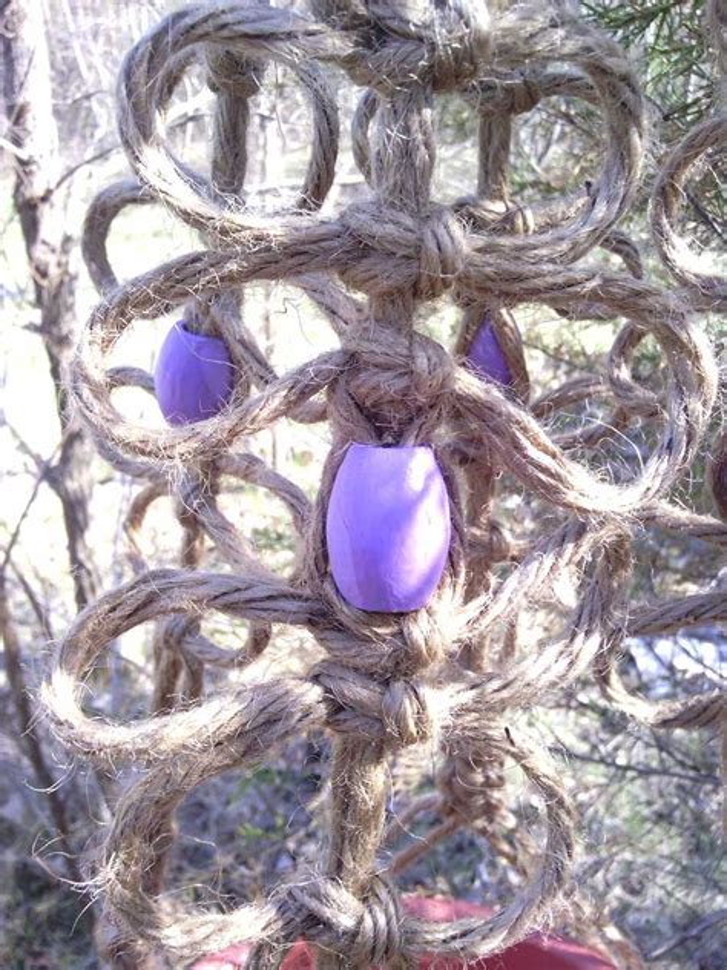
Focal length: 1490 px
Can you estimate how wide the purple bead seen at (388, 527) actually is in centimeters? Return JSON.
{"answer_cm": 2.3}
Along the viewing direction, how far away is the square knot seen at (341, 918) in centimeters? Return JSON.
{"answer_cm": 29.8}
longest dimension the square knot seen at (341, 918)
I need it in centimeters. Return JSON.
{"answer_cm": 2.6}
